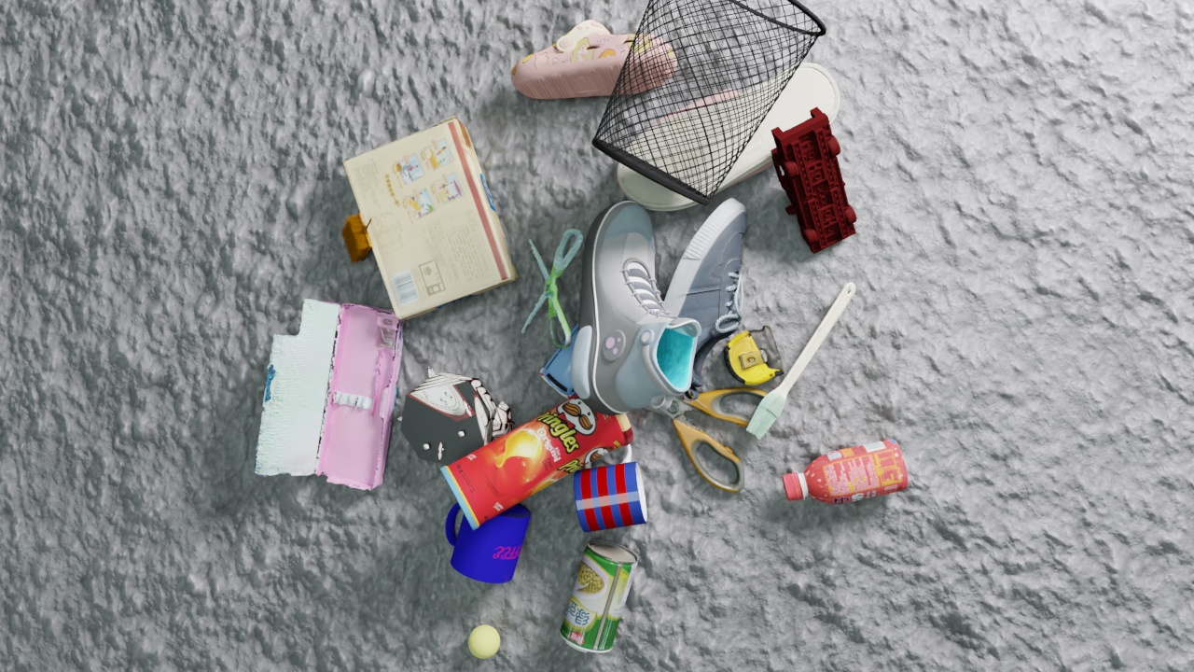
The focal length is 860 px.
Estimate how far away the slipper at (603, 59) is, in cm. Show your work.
Edges: (512, 71), (677, 59)
True span across the view ≈ 19.5 cm
Span in the image = √((677 - 512)² + (71 - 59)²) = 165 px
Depth = focal length × true span / span in the image = 860 × 19.5 / 165 = 101.6 cm
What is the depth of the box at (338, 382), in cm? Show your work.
Edges: (354, 304), (329, 482)
True span across the view ≈ 22.7 cm
Span in the image = √((354 - 329)² + (482 - 304)²) = 180 px
Depth = focal length × true span / span in the image = 860 × 22.7 / 180 = 108.5 cm
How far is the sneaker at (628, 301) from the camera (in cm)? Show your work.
Edges: (631, 200), (608, 413)
True span across the view ≈ 23.5 cm
Span in the image = √((631 - 608)² + (413 - 200)²) = 214 px
Depth = focal length × true span / span in the image = 860 × 23.5 / 214 = 94.4 cm
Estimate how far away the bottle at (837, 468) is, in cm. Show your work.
Edges: (783, 488), (905, 464)
True span across the view ≈ 14.6 cm
Span in the image = √((905 - 783)² + (488 - 464)²) = 124 px
Depth = focal length × true span / span in the image = 860 × 14.6 / 124 = 101.3 cm
